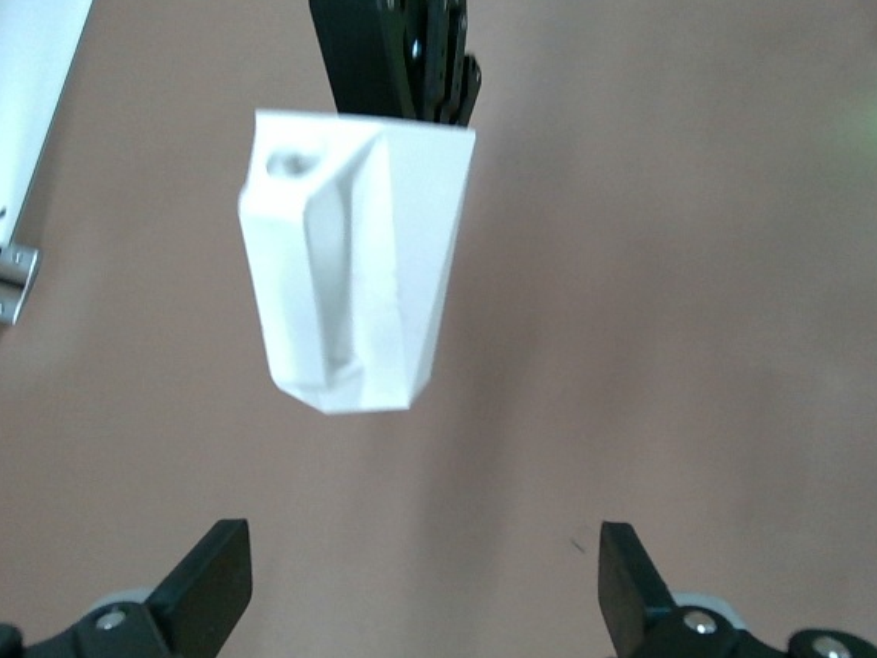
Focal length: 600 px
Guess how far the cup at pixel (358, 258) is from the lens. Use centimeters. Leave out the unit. 22.5
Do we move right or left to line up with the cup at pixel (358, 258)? left
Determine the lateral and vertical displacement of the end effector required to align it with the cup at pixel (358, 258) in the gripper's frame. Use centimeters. 2.9 to the left, 8.5 up
